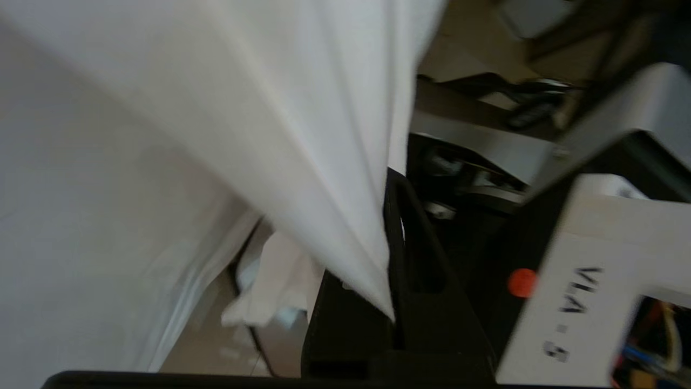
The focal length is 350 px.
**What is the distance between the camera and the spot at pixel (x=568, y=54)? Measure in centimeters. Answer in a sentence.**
Relative to the camera, the spot at pixel (x=568, y=54) sits at a depth of 94.9 cm.

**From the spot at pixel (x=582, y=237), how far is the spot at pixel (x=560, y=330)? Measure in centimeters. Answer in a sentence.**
Between the spot at pixel (x=582, y=237) and the spot at pixel (x=560, y=330), the distance is 7.2 cm.

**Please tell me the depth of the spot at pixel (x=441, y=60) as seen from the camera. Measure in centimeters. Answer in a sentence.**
Looking through the camera, the spot at pixel (x=441, y=60) is about 96.7 cm away.

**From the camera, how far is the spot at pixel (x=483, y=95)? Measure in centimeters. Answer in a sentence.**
The estimated depth of the spot at pixel (x=483, y=95) from the camera is 64.8 cm.

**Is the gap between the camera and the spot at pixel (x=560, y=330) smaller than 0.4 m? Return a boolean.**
True

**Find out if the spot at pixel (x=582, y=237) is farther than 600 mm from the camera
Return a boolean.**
False

